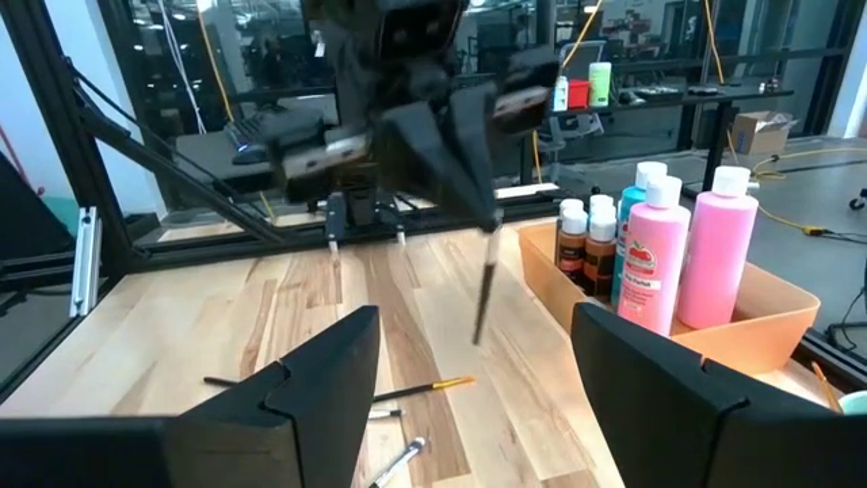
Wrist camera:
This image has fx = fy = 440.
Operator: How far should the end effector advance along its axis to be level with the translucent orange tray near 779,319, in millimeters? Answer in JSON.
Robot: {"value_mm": 216}
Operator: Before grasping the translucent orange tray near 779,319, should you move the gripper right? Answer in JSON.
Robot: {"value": true}
